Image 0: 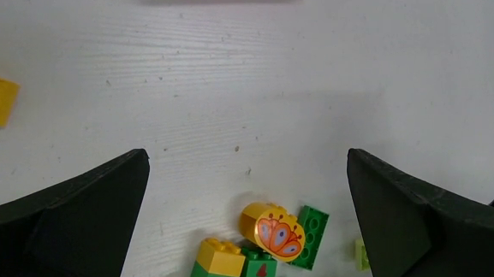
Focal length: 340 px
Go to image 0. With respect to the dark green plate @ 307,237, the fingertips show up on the left side of the frame.
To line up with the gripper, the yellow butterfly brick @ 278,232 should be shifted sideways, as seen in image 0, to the left.
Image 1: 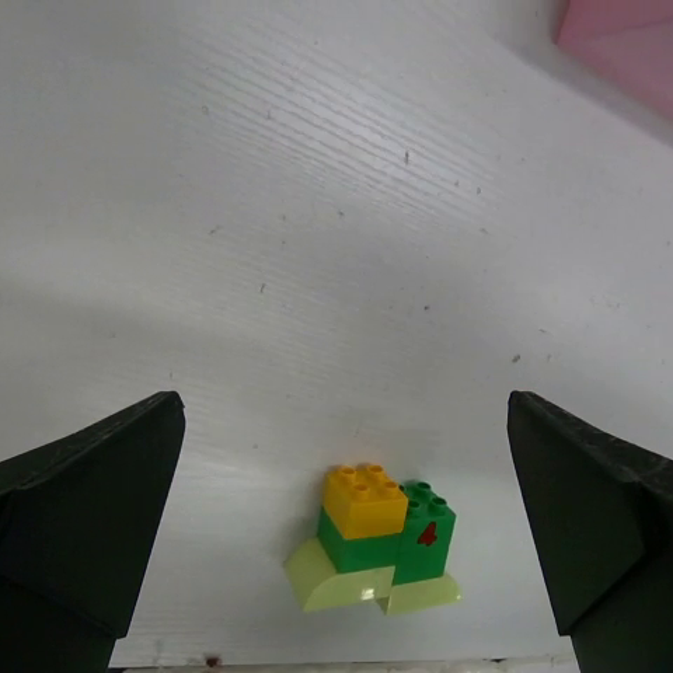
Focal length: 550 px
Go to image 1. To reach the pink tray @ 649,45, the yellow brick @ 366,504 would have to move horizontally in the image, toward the right.
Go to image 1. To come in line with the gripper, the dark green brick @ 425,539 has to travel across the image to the left.
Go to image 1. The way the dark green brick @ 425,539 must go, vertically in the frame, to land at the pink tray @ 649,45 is up.
